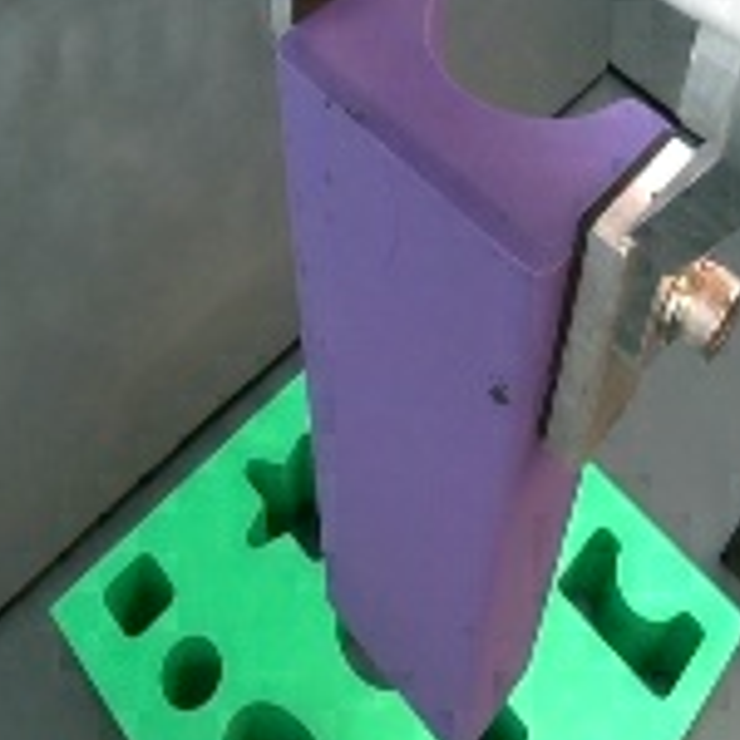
> Taking 30 centimeters as the threshold, is the tall purple column near <426, 347> beyond it from the camera? Answer in JSON.
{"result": false}
> Guess how far the spot at pixel <12, 485> is from the lens. Measure in cm. Answer in JSON.
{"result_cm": 38}
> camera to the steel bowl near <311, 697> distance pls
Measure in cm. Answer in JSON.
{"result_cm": null}
> Find a green board. Give the pixel, then the depth in cm. Answer in JSON.
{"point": [209, 594], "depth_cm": 35}
> How far away from the viewer does the spot at pixel <663, 318> sit? Measure in cm. Answer in JSON.
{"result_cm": 11}
